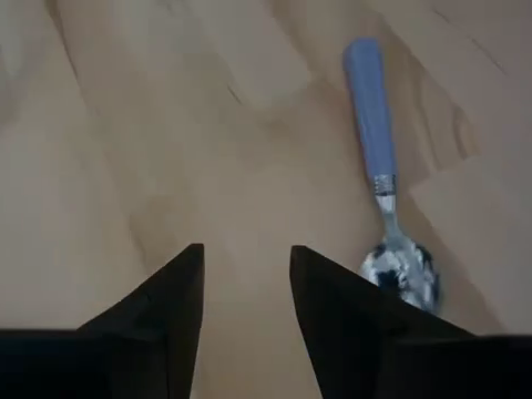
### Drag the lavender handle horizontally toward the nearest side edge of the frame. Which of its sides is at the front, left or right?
right

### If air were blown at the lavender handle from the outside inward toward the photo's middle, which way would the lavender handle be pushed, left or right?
left

